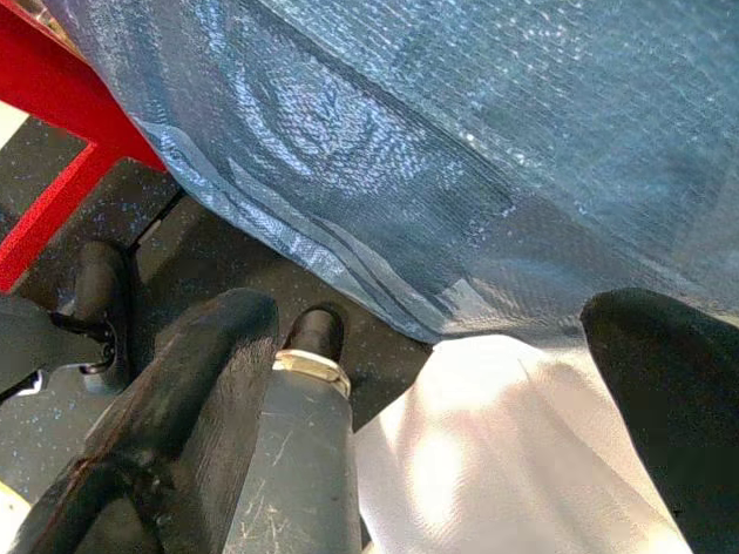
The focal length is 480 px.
**Question:** Work out how far pixel x=245, y=191 is from the red stool leg at x=58, y=201.
**Answer:** 0.364 meters

**Question:** From the camera's point of view, how much farther is pixel x=12, y=183 than pixel x=589, y=88?
**Answer:** 0.510 meters

**Question:** How far do you reckon pixel x=147, y=35 is from pixel x=712, y=170?
**Answer:** 0.204 meters

**Question:** Quick one: depth of the red stool leg at x=58, y=201?
**Answer:** 0.522 meters

**Question:** What depth would a depth sensor at the camera report for pixel x=147, y=35?
**Answer:** 0.193 meters

**Question:** As seen in the photo, which lies farther from the camera: pixel x=117, y=353 or pixel x=228, y=405?
**Answer:** Pixel x=117, y=353

**Question:** Does pixel x=245, y=191 fall at a range of less than 0.6 meters from the camera? Yes or no?
**Answer:** Yes

